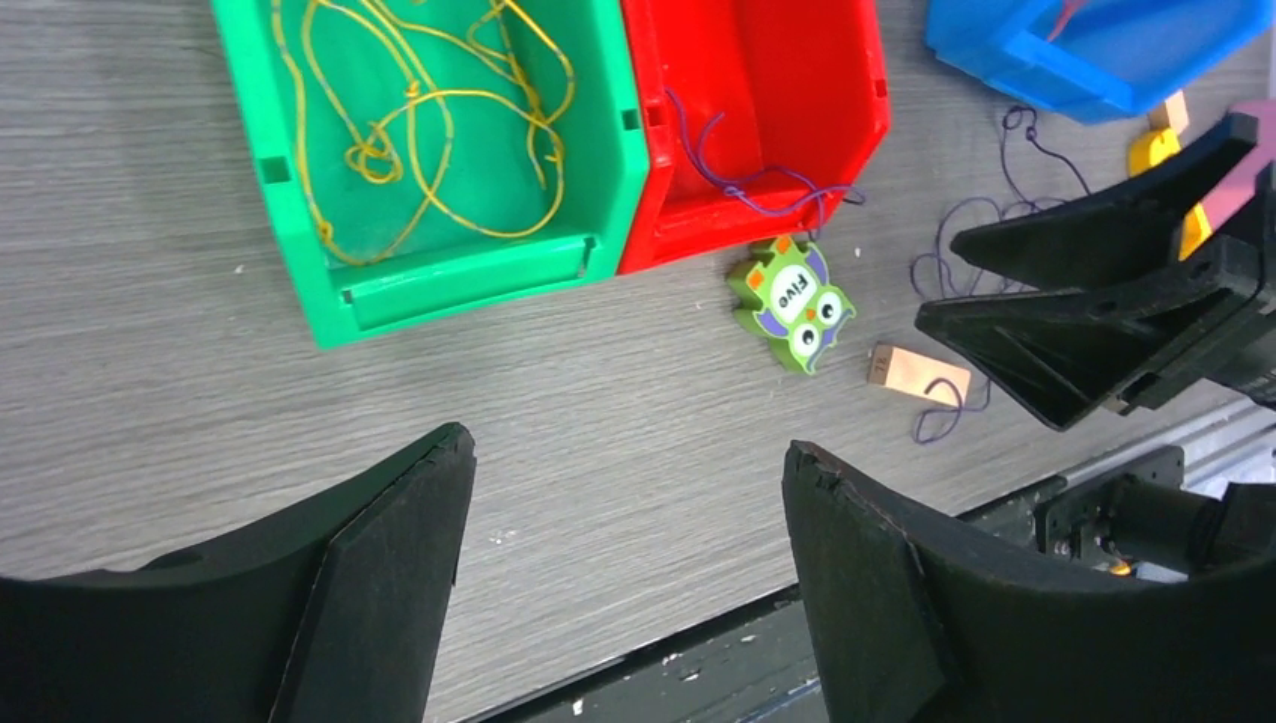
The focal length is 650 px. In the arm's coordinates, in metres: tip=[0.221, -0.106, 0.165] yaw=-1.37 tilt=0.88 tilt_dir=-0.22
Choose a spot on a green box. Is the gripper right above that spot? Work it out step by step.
Green box: pixel (458, 270)
Where the gripper would land: (471, 376)
Error right in the picture ≈ -0.014 m
Error up in the picture ≈ 0.045 m
Picture right, in the arm's axes = (cos(yaw), sin(yaw)) = (cos(-1.37), sin(-1.37)) = (0.199, -0.980)
Picture up, in the arm's axes = (-sin(yaw), cos(yaw)) = (0.980, 0.199)
Move = error right · picture right + error up · picture up = -0.014 · (0.199, -0.980) + 0.045 · (0.980, 0.199) = (0.041, 0.023) m
New position = tip + move = (0.221, -0.106) + (0.041, 0.023) = (0.262, -0.083) m
Distance to move = √(0.041² + 0.023²) = 0.047 m
Lined up (within 0.02 m)? 0.047 ≥ 0.02, so no
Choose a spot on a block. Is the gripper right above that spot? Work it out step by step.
Block: pixel (906, 372)
Where the gripper would land: (471, 376)
Error right in the picture ≈ 0.257 m
Error up in the picture ≈ -0.009 m
Picture right, in the arm's axes = (cos(yaw), sin(yaw)) = (cos(-1.37), sin(-1.37)) = (0.199, -0.980)
Picture up, in the arm's axes = (-sin(yaw), cos(yaw)) = (0.980, 0.199)
Move = error right · picture right + error up · picture up = 0.257 · (0.199, -0.980) + (-0.009) · (0.980, 0.199) = (0.042, -0.254) m
New position = tip + move = (0.221, -0.106) + (0.042, -0.254) = (0.263, -0.360) m
Distance to move = √(0.042² + (-0.254)²) = 0.257 m
Lined up (within 0.02 m)? 0.257 ≥ 0.02, so no
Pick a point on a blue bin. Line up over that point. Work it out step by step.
Blue bin: pixel (1132, 48)
Where the gripper would land: (471, 376)
Error right in the picture ≈ 0.394 m
Error up in the picture ≈ 0.189 m
Picture right, in the arm's axes = (cos(yaw), sin(yaw)) = (cos(-1.37), sin(-1.37)) = (0.199, -0.980)
Picture up, in the arm's axes = (-sin(yaw), cos(yaw)) = (0.980, 0.199)
Move = error right · picture right + error up · picture up = 0.394 · (0.199, -0.980) + 0.189 · (0.980, 0.199) = (0.264, -0.349) m
New position = tip + move = (0.221, -0.106) + (0.264, -0.349) = (0.485, -0.455) m
Distance to move = √(0.264² + (-0.349)²) = 0.438 m
Already lined up (within 0.02 m)? 0.438 ≥ 0.02, so no
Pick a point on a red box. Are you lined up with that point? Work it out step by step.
Red box: pixel (772, 64)
Where the gripper would land: (471, 376)
Error right in the picture ≈ 0.144 m
Error up in the picture ≈ 0.149 m
Picture right, in the arm's axes = (cos(yaw), sin(yaw)) = (cos(-1.37), sin(-1.37)) = (0.199, -0.980)
Picture up, in the arm's axes = (-sin(yaw), cos(yaw)) = (0.980, 0.199)
Move = error right · picture right + error up · picture up = 0.144 · (0.199, -0.980) + 0.149 · (0.980, 0.199) = (0.175, -0.111) m
New position = tip + move = (0.221, -0.106) + (0.175, -0.111) = (0.396, -0.217) m
Distance to move = √(0.175² + (-0.111)²) = 0.207 m
Lined up (within 0.02 m)? 0.207 ≥ 0.02, so no
